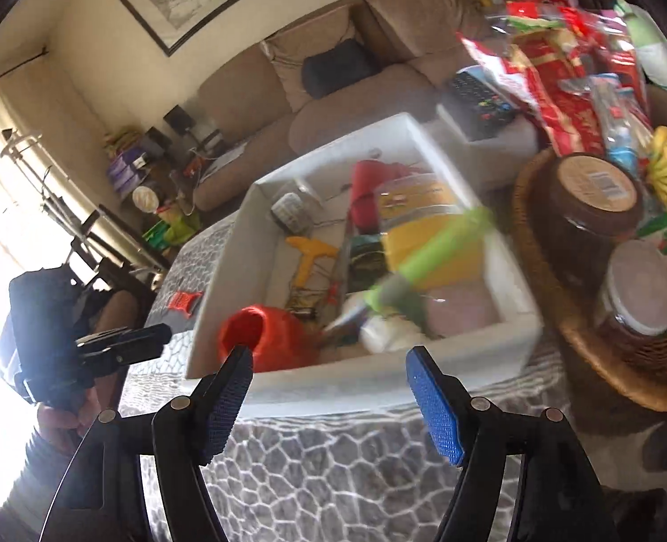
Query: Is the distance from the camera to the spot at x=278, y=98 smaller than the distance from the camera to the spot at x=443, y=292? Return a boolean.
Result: false
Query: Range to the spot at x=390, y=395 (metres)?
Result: about 0.199 m
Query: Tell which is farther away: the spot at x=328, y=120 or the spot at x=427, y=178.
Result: the spot at x=328, y=120
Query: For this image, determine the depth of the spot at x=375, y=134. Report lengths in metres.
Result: about 0.408 m
